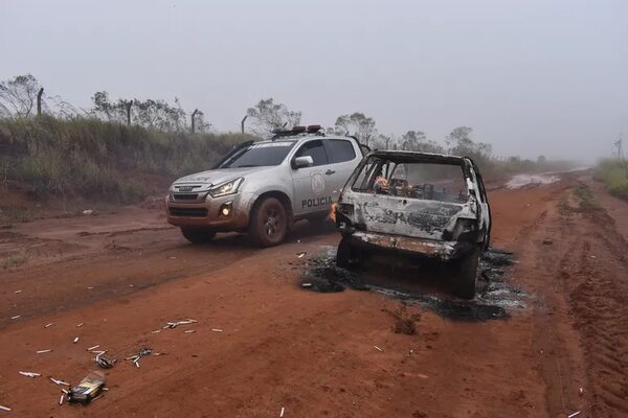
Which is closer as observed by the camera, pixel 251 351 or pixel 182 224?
pixel 251 351

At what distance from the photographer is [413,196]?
714 centimetres

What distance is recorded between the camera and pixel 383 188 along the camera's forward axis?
24.2 feet

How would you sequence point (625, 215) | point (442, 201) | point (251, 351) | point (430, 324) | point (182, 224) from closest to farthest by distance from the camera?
point (251, 351) < point (430, 324) < point (442, 201) < point (182, 224) < point (625, 215)

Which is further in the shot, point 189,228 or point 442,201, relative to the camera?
point 189,228

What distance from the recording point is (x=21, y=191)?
13.4 metres

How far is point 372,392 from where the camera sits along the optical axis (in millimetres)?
3617

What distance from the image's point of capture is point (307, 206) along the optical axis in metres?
9.23

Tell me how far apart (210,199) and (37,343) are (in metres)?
3.97

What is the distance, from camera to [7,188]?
13305mm

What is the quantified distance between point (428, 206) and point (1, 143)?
13.2 metres

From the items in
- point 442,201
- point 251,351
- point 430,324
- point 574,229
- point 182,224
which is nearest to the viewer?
point 251,351

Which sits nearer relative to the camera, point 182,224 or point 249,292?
point 249,292

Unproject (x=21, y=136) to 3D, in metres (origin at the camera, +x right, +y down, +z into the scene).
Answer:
(-8.16, -2.03, 14.95)

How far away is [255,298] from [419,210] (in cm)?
212

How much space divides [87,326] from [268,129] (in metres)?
22.9

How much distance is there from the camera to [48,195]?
13.8 meters

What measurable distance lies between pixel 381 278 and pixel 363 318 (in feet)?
5.56

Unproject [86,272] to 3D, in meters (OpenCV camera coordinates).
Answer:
(-2.91, 0.81, 6.86)

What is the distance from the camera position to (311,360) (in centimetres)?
407

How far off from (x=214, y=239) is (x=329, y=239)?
80.1 inches

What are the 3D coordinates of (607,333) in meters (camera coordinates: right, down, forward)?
(2.75, 1.17, 5.02)

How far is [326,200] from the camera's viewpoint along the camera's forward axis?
31.6 ft
